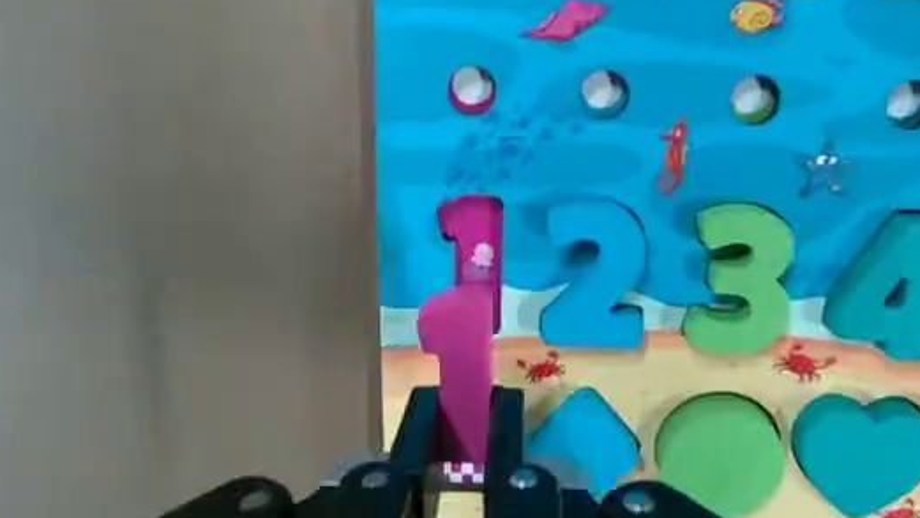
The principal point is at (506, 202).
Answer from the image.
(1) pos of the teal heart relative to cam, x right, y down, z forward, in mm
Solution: (101, 70, 190)
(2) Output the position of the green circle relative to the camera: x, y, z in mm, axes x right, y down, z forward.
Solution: (60, 70, 190)
